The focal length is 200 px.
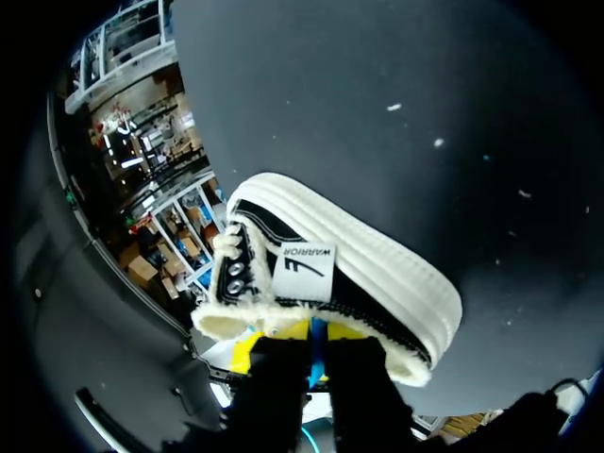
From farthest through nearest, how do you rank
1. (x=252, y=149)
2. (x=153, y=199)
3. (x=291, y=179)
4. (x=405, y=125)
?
(x=153, y=199) → (x=252, y=149) → (x=291, y=179) → (x=405, y=125)

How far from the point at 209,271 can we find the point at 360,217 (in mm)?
3322

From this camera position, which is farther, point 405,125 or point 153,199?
point 153,199

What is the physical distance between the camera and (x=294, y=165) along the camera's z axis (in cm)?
14.9

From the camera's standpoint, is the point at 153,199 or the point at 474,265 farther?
the point at 153,199

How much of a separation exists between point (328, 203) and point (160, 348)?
174.55 inches

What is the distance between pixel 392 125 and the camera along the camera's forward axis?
0.071 m

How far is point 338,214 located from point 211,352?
4.519m

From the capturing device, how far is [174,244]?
2.246 meters

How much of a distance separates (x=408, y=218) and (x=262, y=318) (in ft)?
0.318

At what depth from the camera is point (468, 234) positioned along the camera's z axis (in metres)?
0.070

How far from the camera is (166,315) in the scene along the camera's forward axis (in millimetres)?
3035

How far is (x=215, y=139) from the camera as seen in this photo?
0.276 metres

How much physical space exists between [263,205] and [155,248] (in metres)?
2.966

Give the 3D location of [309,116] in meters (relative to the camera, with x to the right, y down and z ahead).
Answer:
(-0.004, -0.076, 0.104)

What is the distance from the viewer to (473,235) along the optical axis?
68mm

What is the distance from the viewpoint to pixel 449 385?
14.0 cm

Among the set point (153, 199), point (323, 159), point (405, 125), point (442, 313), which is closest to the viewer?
point (405, 125)

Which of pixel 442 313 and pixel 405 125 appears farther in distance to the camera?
pixel 442 313

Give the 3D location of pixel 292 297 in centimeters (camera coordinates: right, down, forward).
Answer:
(-1.3, 3.2, 10.7)

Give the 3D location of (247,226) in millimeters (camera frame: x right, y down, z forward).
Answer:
(-55, -12, 154)

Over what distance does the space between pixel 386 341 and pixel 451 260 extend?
0.053m

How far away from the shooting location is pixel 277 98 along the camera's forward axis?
11.2 cm
